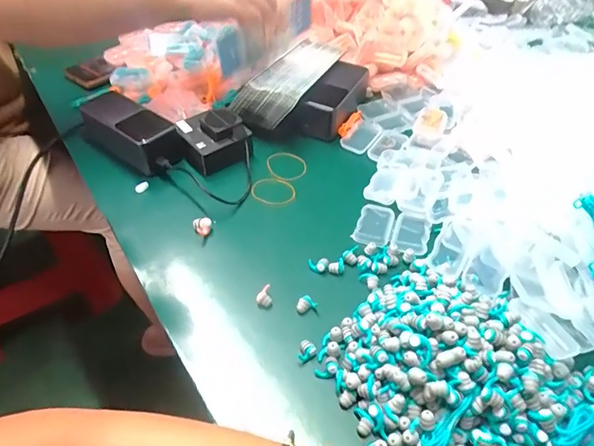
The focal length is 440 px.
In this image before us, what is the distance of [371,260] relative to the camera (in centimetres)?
43.4

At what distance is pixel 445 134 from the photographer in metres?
0.557

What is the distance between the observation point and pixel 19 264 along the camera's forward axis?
145.6 cm

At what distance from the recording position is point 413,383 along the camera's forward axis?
0.318m

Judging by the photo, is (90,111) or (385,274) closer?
(385,274)

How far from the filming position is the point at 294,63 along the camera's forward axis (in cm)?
59.1

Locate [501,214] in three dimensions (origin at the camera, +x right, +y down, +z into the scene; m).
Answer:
(0.197, -0.008, 0.427)

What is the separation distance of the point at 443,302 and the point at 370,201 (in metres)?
0.161

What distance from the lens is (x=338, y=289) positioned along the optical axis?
0.419 metres

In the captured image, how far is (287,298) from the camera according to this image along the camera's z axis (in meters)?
0.414

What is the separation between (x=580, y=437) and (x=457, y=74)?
0.512 meters

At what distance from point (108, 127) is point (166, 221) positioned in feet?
0.525

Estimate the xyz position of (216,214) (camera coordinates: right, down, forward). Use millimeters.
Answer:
(-88, -9, 481)

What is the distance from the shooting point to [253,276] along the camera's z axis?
427 mm

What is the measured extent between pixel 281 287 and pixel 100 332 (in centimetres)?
89.2

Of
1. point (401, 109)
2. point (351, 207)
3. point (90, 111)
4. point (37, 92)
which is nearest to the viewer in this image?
point (351, 207)

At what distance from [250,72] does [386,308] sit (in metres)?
0.375

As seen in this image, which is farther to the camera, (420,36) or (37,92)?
(37,92)

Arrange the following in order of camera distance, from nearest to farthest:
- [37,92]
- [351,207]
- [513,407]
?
1. [513,407]
2. [351,207]
3. [37,92]

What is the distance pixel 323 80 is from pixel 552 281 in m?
0.358

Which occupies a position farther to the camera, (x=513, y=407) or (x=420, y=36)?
(x=420, y=36)

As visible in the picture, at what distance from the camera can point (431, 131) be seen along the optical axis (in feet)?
1.840

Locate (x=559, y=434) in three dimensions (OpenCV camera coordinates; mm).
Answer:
(182, 147, 309)
